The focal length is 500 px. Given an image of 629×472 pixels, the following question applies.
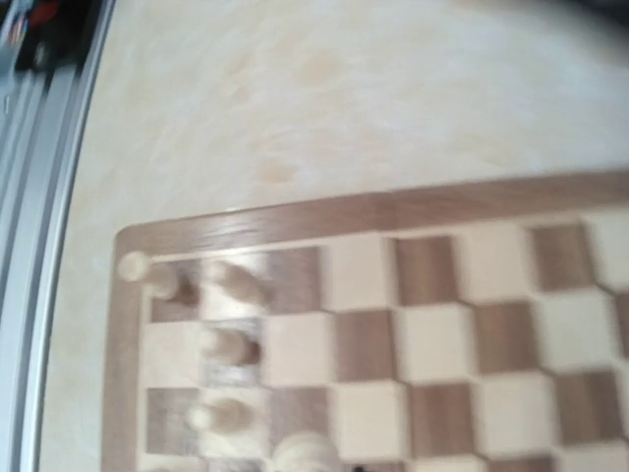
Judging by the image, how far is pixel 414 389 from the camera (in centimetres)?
19.5

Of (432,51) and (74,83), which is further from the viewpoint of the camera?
(74,83)

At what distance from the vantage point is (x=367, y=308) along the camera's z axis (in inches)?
8.31

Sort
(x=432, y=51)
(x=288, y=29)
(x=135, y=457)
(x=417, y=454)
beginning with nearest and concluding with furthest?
(x=417, y=454) < (x=135, y=457) < (x=432, y=51) < (x=288, y=29)

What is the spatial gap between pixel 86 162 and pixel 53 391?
0.149m

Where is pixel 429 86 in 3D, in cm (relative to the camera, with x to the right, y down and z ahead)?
(6.7, -8.4, 27.0)

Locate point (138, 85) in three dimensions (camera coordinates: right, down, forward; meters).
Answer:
(-0.119, -0.105, 0.330)

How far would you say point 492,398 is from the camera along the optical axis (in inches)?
7.35

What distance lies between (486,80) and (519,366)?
0.517 feet

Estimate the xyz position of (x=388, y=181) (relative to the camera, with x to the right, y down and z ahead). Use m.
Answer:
(0.041, -0.028, 0.257)

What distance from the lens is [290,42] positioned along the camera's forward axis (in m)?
0.307

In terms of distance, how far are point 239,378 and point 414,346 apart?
77 millimetres

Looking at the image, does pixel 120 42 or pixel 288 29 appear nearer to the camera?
pixel 288 29

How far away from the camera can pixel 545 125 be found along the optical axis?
24.5 cm

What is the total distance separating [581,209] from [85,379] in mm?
267

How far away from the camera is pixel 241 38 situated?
1.048ft

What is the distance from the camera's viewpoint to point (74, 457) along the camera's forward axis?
0.810 feet

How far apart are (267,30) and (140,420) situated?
0.809 feet

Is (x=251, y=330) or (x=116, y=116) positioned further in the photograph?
(x=116, y=116)

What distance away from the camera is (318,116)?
281 mm

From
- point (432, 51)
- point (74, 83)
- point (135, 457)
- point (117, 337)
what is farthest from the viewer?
point (74, 83)

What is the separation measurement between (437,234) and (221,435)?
128 mm

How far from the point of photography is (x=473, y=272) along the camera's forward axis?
20.5cm
